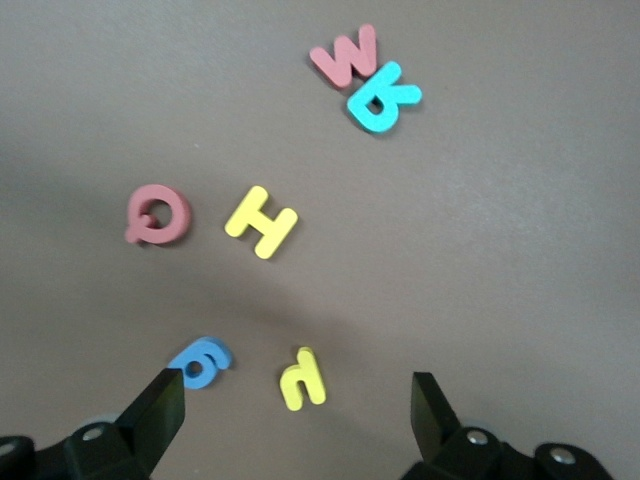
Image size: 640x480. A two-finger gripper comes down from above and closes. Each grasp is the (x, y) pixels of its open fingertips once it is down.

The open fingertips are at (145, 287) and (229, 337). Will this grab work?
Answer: No

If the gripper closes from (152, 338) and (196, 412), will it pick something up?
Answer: No

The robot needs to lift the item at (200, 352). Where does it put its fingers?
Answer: [[186, 323], [226, 393]]

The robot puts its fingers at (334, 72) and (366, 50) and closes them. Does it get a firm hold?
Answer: No

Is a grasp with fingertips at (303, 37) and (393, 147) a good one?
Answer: Yes

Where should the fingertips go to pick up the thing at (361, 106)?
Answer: [[320, 143], [420, 31]]

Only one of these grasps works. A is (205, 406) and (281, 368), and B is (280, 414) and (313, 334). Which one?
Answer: B

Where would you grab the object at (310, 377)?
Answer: [[263, 387], [338, 364]]

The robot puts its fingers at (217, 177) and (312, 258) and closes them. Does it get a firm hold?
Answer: Yes

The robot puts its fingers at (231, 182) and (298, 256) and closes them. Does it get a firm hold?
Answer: Yes

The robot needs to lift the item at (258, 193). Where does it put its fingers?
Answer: [[225, 193], [300, 250]]

